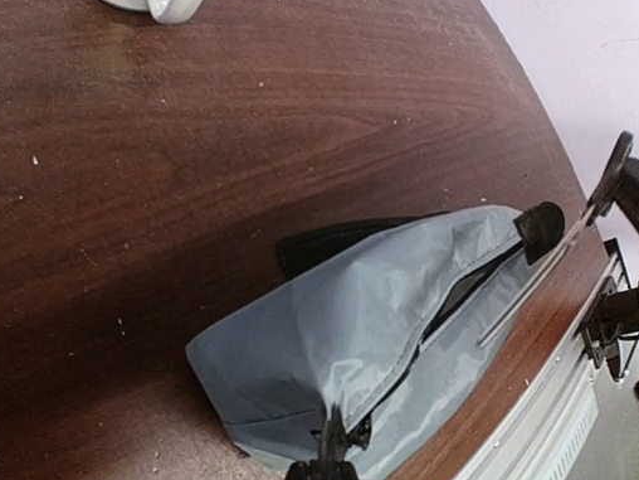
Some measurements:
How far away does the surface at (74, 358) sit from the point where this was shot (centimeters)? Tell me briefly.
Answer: Looks like 16.6 centimetres.
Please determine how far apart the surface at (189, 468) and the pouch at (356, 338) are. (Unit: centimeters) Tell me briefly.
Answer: Best guess: 12.7 centimetres.
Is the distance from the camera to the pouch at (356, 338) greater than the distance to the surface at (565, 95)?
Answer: No.
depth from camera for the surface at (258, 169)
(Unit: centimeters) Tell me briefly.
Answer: I'd estimate 25.8 centimetres.
